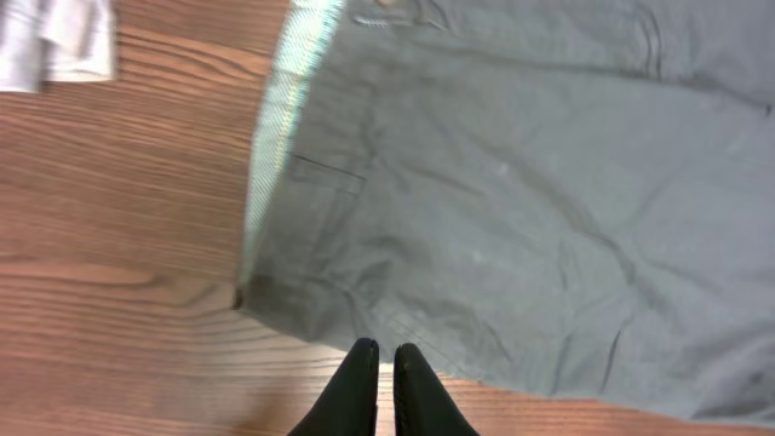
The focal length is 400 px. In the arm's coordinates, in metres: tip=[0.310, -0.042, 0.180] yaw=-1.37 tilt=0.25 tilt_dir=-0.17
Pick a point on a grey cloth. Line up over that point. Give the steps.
Grey cloth: at (521, 218)
Going straight down, the gripper lands at: (364, 207)
Offset right in the image ≈ 0.117 m
Offset up in the image ≈ -0.008 m
Image right, in the arm's axes = (cos(yaw), sin(yaw)) = (cos(-1.37), sin(-1.37)) = (0.199, -0.980)
Image up, in the arm's axes = (-sin(yaw), cos(yaw)) = (0.980, 0.199)
Move = offset right × image right + offset up × image up = 0.117 × (0.199, -0.980) + (-0.008) × (0.980, 0.199) = (0.015, -0.116) m
Target = tip + move = (0.310, -0.042) + (0.015, -0.116) = (0.325, -0.158) m
Distance to move = √(0.015² + (-0.116)²) = 0.117 m
Lined up to begin with (within 0.02 m)? 0.117 ≥ 0.02, so no
